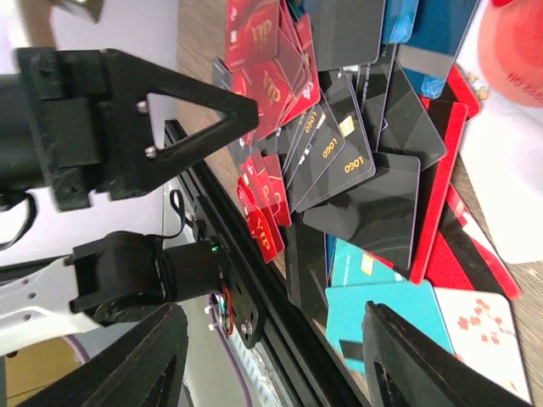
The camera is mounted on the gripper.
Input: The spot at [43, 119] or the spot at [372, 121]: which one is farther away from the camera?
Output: The spot at [372, 121].
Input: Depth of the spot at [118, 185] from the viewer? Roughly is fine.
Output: About 6 in.
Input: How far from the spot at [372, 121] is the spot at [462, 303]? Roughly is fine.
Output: About 4 in.
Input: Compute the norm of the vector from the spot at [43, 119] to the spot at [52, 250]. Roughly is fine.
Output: About 25 in.
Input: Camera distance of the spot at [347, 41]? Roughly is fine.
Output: About 7 in.
